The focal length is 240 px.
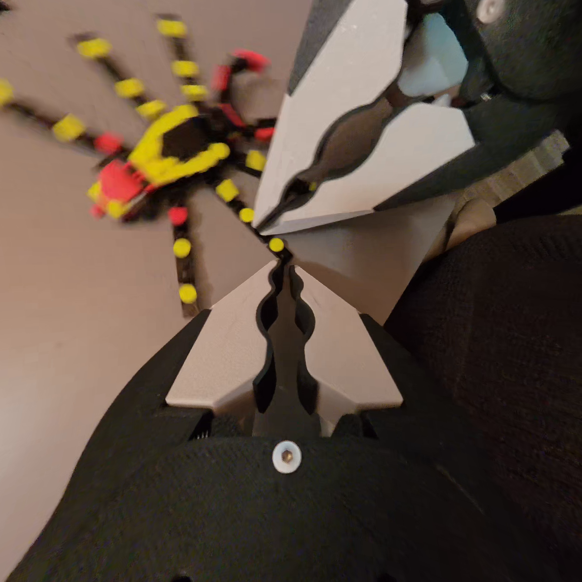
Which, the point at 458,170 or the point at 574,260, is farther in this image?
the point at 574,260

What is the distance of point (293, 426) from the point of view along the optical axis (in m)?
0.144

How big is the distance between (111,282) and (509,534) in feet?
0.522

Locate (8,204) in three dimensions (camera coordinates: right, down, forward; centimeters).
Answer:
(-13.1, -4.0, 11.3)

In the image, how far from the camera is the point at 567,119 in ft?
0.261

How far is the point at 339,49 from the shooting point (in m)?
0.083

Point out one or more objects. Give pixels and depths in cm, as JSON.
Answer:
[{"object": "lego spider", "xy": [176, 148], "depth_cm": 12.3}, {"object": "plain grey-brown desk", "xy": [78, 299], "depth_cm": 11.8}]

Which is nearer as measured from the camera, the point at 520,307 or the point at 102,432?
the point at 102,432

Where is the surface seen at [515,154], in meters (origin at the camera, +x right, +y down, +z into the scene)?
(0.081, -0.049, 0.087)

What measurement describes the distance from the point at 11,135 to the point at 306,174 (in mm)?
154

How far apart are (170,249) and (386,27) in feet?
0.417

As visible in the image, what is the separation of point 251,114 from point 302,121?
84 mm

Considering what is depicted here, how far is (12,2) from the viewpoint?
12.3 cm

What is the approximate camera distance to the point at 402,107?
89 millimetres

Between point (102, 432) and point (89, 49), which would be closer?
point (102, 432)

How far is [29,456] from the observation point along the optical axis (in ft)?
0.344

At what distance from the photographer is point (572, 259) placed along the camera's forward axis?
161 millimetres

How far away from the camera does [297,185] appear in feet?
0.541
